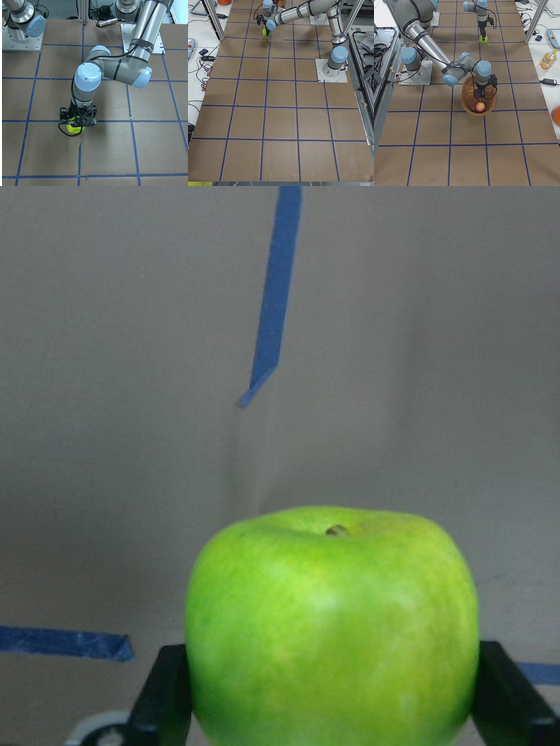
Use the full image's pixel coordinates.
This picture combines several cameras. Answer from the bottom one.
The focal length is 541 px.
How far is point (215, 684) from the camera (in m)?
0.14
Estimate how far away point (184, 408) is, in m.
0.21
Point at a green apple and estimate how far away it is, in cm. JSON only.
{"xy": [332, 622], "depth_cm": 13.0}
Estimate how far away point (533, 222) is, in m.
0.23
